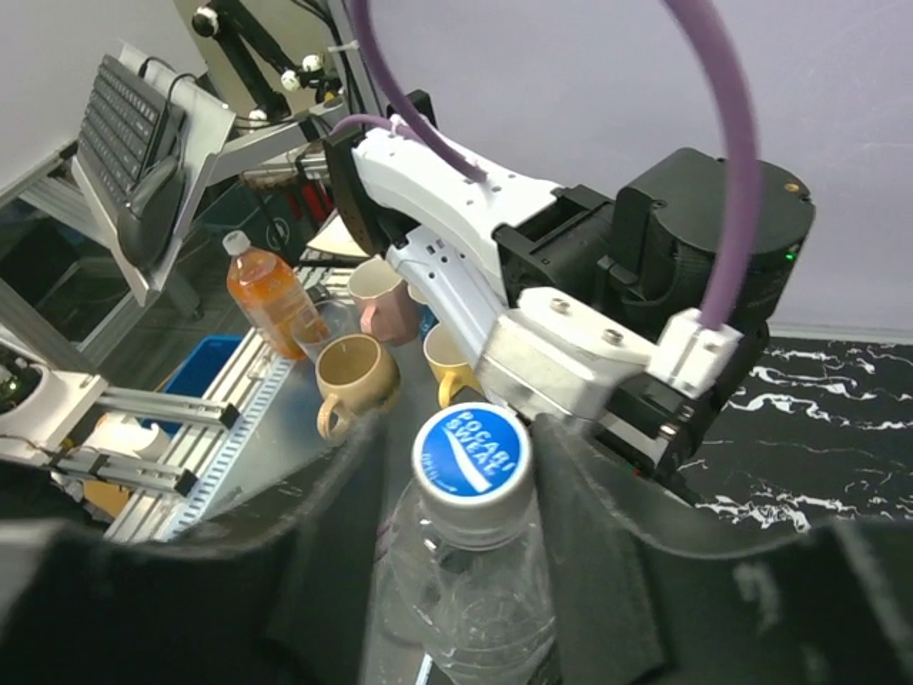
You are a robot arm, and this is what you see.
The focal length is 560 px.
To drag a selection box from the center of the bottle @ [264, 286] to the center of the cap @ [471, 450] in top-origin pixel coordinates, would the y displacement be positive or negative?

Positive.

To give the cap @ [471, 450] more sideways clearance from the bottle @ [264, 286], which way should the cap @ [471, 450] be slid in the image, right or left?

Right.

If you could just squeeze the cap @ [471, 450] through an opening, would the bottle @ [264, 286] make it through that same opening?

No.

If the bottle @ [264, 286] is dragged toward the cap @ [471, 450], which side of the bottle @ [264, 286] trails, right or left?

Left.

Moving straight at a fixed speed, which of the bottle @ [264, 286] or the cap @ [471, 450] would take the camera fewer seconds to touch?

The cap.

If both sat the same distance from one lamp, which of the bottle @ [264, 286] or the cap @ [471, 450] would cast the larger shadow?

The bottle.

